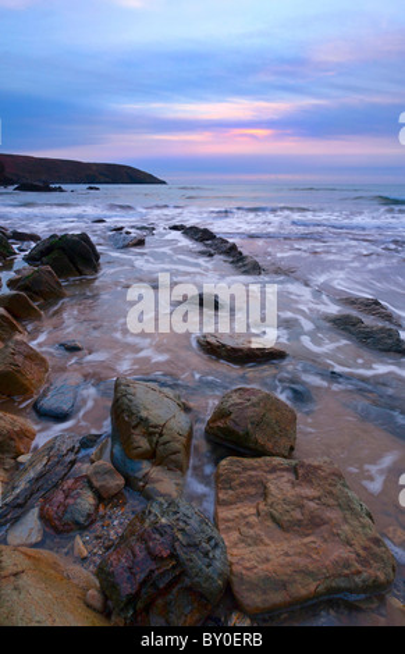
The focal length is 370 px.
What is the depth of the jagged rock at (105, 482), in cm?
221.7
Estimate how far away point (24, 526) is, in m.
1.94
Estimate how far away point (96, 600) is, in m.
1.52
